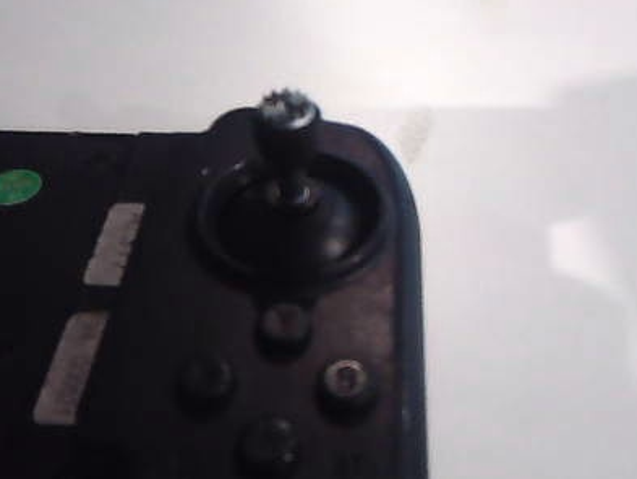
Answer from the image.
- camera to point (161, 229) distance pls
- 0.116 meters
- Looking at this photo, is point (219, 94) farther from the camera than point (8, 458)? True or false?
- true
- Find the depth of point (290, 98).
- 0.103 meters
